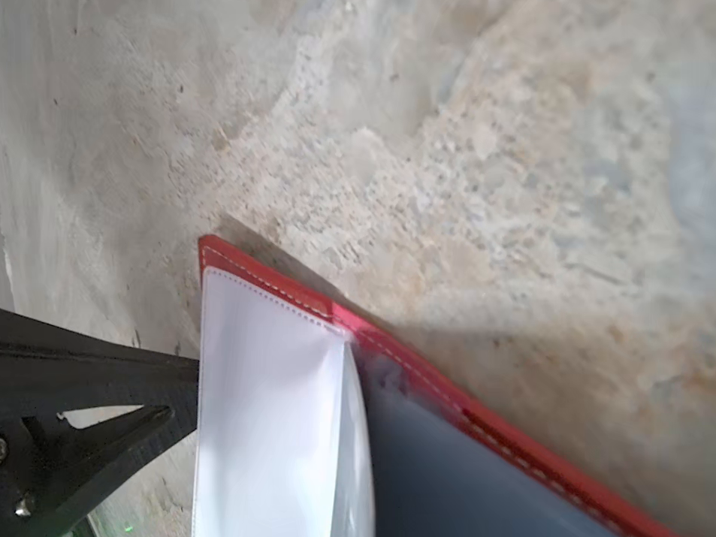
(1) How much distance lies between pixel column 324, row 65 and pixel column 146, row 518, point to point?
A: 20.0 inches
B: 10.5 inches
Solution: B
(2) Tell me how far into the scene pixel column 301, row 502 sits, measured from the camera.
A: 5.6 inches
B: 3.5 inches
Solution: A
(3) I'm trying to figure out if pixel column 605, row 237 or pixel column 146, row 518 is closer to the camera. Which?
A: pixel column 146, row 518
B: pixel column 605, row 237
Solution: B
(4) Farther one, pixel column 318, row 399 or pixel column 590, row 62?
A: pixel column 590, row 62
B: pixel column 318, row 399
Solution: B
